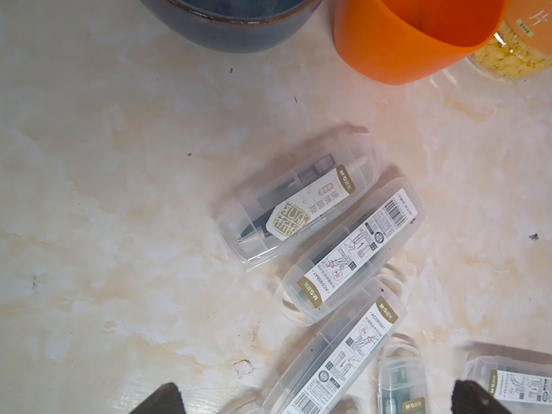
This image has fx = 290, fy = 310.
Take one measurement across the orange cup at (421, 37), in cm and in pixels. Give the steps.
Real span ≈ 10.7 cm
Edge pixels: (334, 37), (491, 37)
Span in pixels = 491 − 334 = 157 px
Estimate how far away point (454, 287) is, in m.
0.270
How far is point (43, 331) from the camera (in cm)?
18.0
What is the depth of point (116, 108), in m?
0.191
